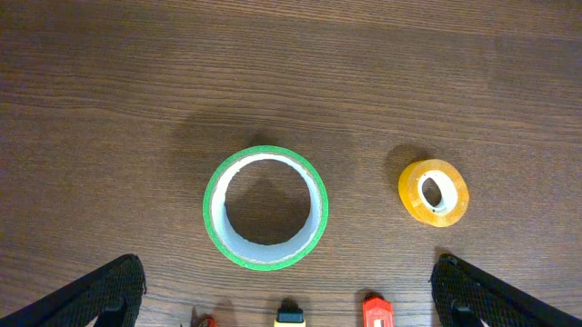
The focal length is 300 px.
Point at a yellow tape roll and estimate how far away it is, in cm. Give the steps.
Location: (443, 214)
Edges: (418, 162), (450, 224)
Size in pixels = sqrt((450 - 418)^2 + (224 - 162)^2) = 70 px
Physical size: about 5.9 cm
Depth = focal length * physical size / size in pixels = 300 * 5.9 / 70 = 25.3 cm
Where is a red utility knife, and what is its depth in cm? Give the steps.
Location: (376, 307)
Edges: (363, 312), (392, 312)
Size in pixels = 392 - 363 = 29 px
Physical size: about 2.5 cm
Depth = focal length * physical size / size in pixels = 300 * 2.5 / 29 = 25.9 cm
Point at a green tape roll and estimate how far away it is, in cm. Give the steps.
Location: (259, 257)
Edges: (222, 251), (310, 163)
Size in pixels = sqrt((310 - 222)^2 + (251 - 163)^2) = 124 px
Physical size: about 8.9 cm
Depth = focal length * physical size / size in pixels = 300 * 8.9 / 124 = 21.5 cm
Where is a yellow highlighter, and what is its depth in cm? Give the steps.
Location: (289, 313)
Edges: (277, 312), (302, 312)
Size in pixels = 302 - 277 = 25 px
Physical size: about 2.1 cm
Depth = focal length * physical size / size in pixels = 300 * 2.1 / 25 = 25.2 cm
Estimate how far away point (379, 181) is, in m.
0.27
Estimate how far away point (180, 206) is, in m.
0.26
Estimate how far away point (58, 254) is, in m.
0.25
